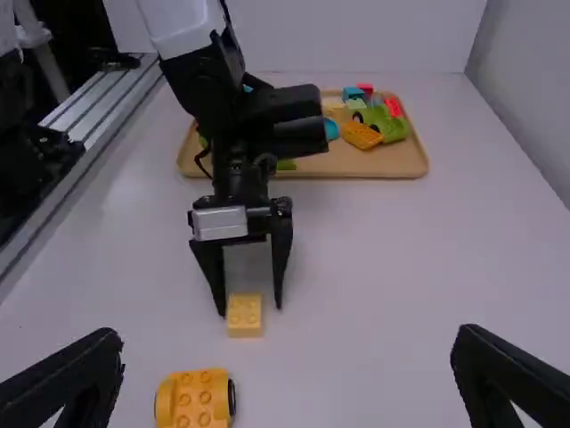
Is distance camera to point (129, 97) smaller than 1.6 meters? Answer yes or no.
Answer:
yes
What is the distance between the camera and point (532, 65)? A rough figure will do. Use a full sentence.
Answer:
Point (532, 65) is at a depth of 0.58 meters.
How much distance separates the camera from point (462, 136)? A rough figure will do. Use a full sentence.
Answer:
From the viewpoint of this photo, point (462, 136) is 0.59 meters away.
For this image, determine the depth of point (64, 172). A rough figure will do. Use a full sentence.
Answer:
In this image, the depth of point (64, 172) is roughly 0.46 meters.
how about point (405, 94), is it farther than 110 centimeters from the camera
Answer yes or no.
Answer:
no
